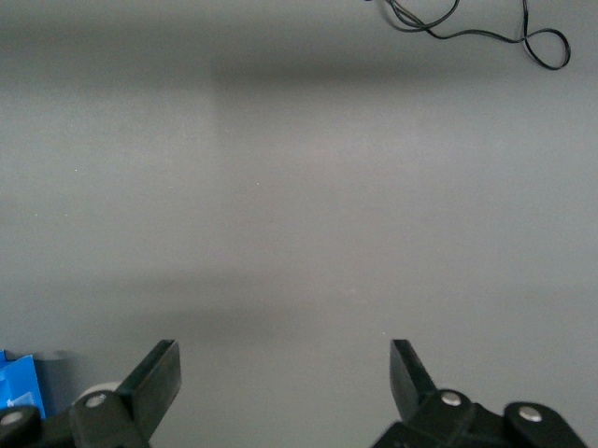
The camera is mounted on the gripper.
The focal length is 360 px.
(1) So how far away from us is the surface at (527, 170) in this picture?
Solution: 0.554 metres
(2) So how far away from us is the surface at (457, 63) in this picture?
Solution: 0.532 metres
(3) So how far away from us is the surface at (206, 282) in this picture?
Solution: 0.563 metres
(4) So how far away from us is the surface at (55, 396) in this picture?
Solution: 0.580 metres
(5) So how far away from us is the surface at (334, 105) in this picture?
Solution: 0.533 metres
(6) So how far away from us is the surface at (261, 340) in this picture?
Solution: 0.578 metres
